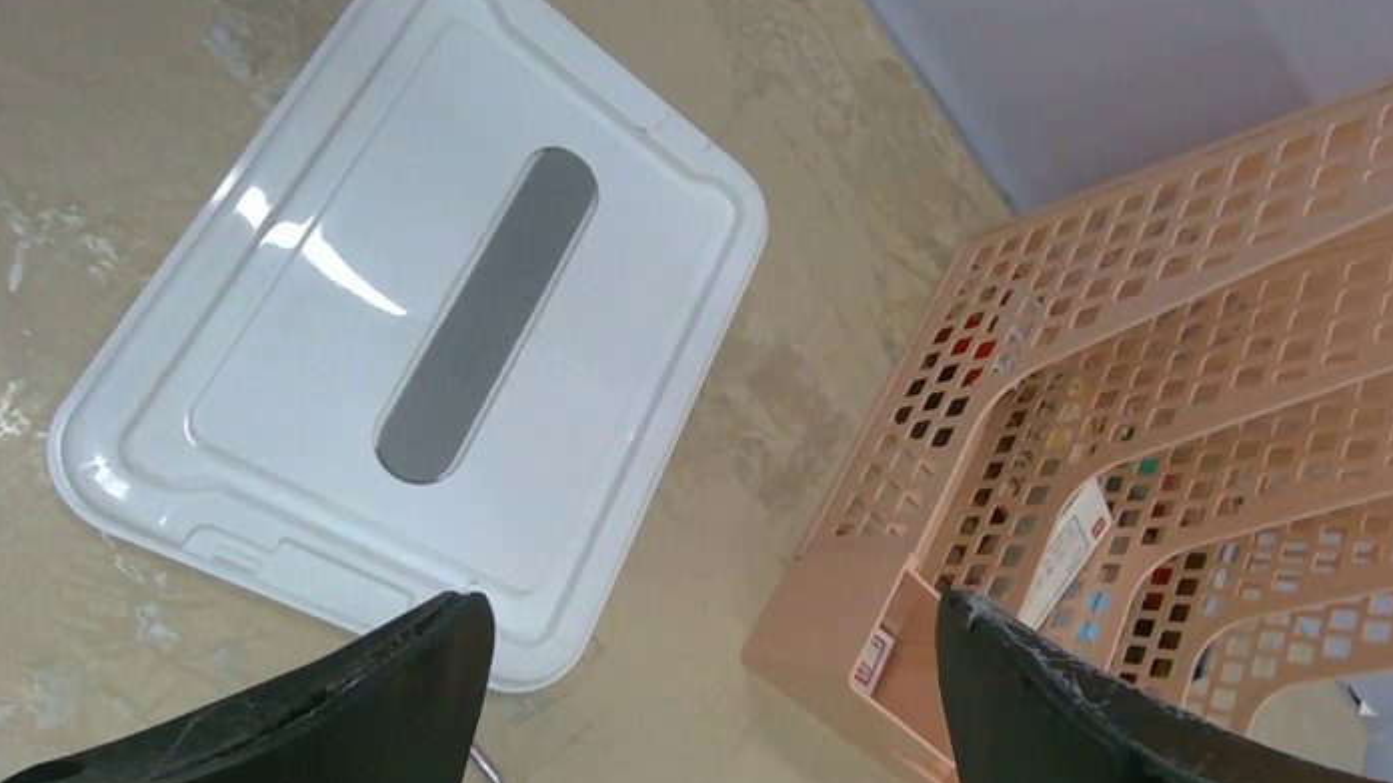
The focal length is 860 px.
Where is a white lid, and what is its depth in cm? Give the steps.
Location: (521, 221)
Opposite edges: (205, 209), (680, 421)
Span in the image = √((680 − 205)² + (421 − 209)²) = 520 px
Physical span ≈ 21.2 cm
Depth = focal length × physical span ÷ span in the image = 860 × 21.2 ÷ 520 = 35.1 cm
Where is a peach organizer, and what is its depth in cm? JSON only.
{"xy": [1263, 337], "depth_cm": 44.0}
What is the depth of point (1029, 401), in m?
0.549
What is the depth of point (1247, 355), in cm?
44.2
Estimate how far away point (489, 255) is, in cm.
37.7
